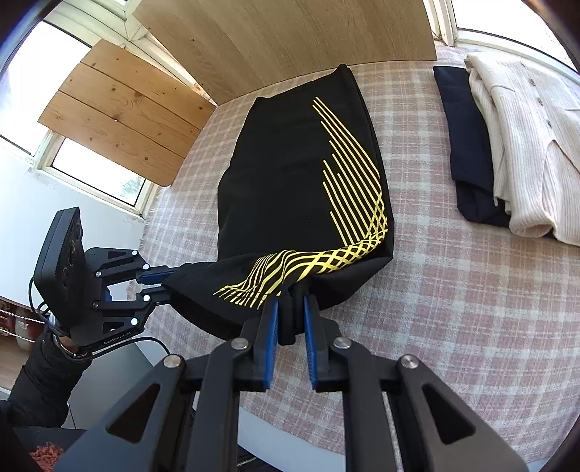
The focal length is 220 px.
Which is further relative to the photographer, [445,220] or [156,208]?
[156,208]

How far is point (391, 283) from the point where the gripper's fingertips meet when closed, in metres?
0.146

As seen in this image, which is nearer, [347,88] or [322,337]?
[322,337]

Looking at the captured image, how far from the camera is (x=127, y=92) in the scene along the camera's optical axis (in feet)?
1.124

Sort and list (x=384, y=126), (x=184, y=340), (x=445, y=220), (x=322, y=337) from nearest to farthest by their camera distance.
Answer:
(x=322, y=337) < (x=445, y=220) < (x=384, y=126) < (x=184, y=340)

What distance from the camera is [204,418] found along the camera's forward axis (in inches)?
1.68

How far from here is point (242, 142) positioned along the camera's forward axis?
0.363 metres

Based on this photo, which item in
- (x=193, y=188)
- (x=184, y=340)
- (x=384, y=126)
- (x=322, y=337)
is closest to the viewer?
(x=322, y=337)

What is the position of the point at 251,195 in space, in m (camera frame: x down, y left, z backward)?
(-0.067, 0.056, -0.314)

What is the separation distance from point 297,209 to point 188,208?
11.47 inches

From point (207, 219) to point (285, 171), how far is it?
18.7cm

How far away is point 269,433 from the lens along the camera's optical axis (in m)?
0.227

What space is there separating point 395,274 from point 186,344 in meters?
0.358

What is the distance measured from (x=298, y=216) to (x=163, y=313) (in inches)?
14.10

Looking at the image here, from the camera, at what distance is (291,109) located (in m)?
0.337

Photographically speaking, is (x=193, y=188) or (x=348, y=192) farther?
(x=193, y=188)

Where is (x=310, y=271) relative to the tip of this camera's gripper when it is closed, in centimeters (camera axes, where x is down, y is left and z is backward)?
(-1.9, -1.2, -1.0)

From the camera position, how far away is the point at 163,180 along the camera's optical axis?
0.512 m

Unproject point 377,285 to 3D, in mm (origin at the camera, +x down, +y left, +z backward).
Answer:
(48, -97, -230)

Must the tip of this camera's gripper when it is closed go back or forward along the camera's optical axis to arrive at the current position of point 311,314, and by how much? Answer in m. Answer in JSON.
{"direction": "back", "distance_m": 0.027}

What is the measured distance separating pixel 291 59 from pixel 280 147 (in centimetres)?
23.1

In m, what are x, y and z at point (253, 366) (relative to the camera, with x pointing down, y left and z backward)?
(0.044, 0.013, -0.071)

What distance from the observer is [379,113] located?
270mm

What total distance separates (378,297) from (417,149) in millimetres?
198

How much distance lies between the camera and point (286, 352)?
0.257 meters

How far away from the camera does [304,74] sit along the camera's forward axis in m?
0.373

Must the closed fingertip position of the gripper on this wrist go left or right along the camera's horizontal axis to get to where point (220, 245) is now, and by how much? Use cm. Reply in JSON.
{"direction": "left", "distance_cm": 10.4}
